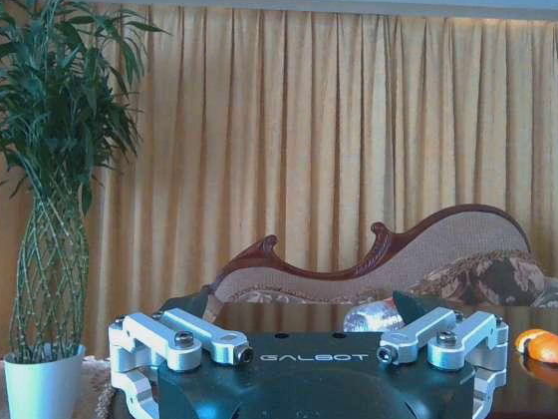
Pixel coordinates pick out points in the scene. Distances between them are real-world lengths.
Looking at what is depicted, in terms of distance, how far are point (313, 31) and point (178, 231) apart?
157.2 centimetres

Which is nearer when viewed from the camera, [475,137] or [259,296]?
[259,296]

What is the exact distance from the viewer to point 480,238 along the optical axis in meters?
1.945

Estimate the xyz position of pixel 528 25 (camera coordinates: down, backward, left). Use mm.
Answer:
(-1254, -2620, -1701)

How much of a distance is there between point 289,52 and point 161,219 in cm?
136.1

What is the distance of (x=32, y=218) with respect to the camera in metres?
1.748

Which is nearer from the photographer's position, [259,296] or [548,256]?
[259,296]

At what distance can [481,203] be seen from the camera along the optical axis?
2.552m

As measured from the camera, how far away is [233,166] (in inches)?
99.10

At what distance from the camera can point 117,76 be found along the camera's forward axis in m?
2.009

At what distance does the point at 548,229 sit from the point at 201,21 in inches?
104.53

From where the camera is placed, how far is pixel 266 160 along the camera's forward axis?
252.1 centimetres

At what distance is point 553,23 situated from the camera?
103.41 inches

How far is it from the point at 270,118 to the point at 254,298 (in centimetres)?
129.3

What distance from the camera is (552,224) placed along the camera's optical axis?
253.9cm

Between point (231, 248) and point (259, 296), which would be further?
point (231, 248)

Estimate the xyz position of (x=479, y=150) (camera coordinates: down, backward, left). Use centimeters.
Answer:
(-39.8, -259.8, -134.8)

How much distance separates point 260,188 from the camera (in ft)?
8.276

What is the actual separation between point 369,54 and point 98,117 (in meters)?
1.704

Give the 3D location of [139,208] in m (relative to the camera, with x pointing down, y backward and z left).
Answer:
(-0.010, -2.468, 0.882)

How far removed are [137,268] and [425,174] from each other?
1.968 metres
